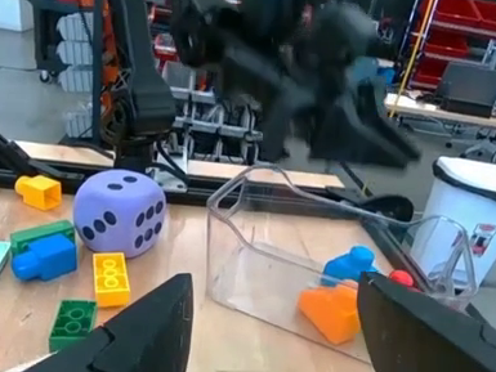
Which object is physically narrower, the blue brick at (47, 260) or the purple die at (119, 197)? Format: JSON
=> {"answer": "blue brick"}
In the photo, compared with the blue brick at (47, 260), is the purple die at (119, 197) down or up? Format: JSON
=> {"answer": "up"}
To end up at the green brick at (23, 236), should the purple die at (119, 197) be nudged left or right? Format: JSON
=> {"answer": "left"}
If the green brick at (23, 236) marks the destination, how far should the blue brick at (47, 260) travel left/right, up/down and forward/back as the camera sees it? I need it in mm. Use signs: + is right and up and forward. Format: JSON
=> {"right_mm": -33, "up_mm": 24, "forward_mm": 18}
